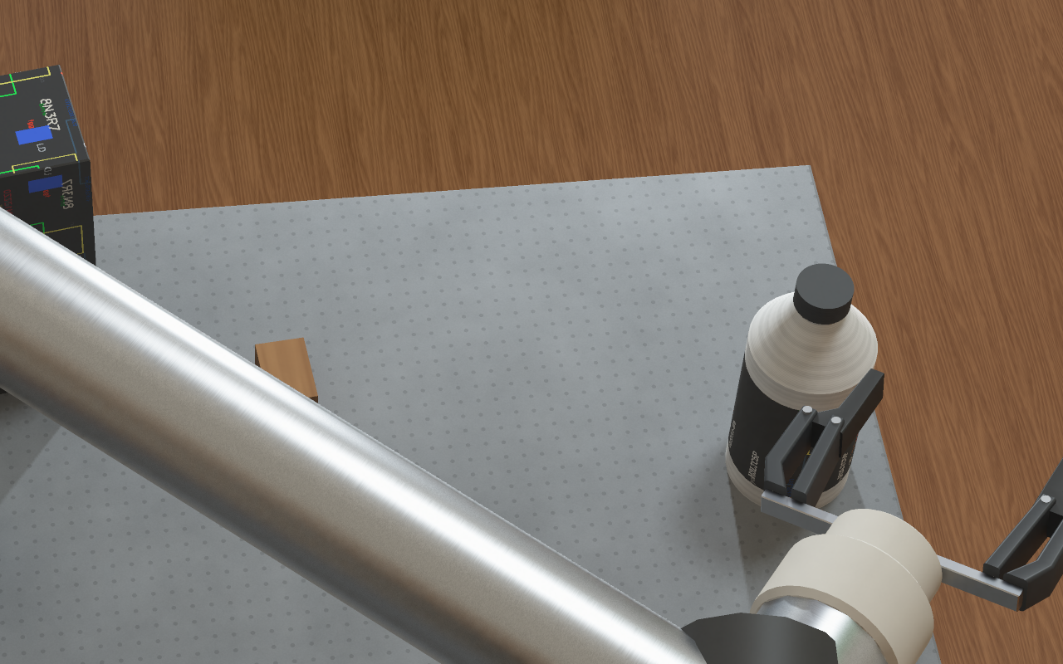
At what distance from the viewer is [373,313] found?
1.89 metres

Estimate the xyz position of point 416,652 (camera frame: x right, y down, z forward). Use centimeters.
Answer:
(-6.0, 16.8, 175.2)

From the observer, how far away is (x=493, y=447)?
6.025ft

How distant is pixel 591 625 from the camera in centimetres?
142.3

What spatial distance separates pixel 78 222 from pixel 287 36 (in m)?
1.53

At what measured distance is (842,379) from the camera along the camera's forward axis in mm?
1739

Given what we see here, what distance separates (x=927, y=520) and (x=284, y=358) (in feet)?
4.04

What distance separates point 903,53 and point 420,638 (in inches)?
76.84

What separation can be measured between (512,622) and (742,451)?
40.6 cm

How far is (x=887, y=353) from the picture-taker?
3069mm

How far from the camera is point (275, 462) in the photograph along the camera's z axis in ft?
4.71

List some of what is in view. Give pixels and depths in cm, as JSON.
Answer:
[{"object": "bottle", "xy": [796, 372], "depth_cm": 173.6}]

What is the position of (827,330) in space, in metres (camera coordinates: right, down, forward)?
(0.153, -0.001, 1.728)

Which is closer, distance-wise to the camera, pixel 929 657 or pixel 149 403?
pixel 149 403

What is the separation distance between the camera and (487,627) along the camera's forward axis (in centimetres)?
142.4

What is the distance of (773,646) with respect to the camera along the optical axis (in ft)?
4.68

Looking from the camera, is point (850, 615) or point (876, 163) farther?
point (876, 163)
